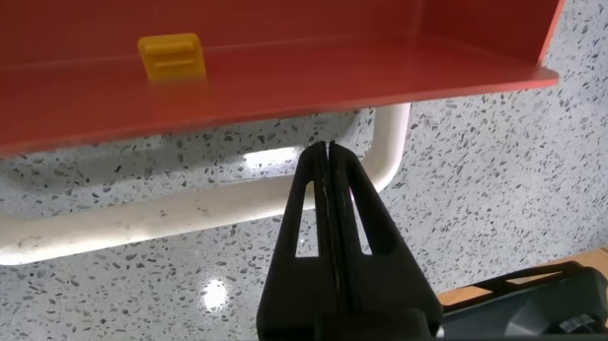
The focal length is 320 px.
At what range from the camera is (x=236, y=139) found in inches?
5.39

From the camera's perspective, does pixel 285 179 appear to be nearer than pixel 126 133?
No

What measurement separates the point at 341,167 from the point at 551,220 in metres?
0.213

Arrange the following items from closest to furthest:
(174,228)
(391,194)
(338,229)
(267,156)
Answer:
(338,229), (174,228), (267,156), (391,194)

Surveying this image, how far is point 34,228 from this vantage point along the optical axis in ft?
0.341

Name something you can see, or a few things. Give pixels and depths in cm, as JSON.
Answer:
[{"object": "small yellow block", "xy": [172, 55], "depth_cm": 8.5}]

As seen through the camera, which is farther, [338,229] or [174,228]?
[174,228]

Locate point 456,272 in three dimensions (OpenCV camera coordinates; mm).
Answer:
(110, 74, 231)

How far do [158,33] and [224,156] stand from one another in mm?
54

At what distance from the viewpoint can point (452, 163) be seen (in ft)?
0.583

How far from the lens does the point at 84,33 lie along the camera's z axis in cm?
10.3

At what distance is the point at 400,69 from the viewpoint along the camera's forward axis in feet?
0.298

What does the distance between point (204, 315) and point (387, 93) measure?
0.553 feet

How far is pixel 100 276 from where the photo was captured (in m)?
0.152

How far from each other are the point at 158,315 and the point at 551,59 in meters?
0.247

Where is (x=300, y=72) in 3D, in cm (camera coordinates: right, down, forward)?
(-0.1, -2.9, 9.3)

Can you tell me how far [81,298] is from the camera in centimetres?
15.5

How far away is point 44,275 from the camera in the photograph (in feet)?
0.471
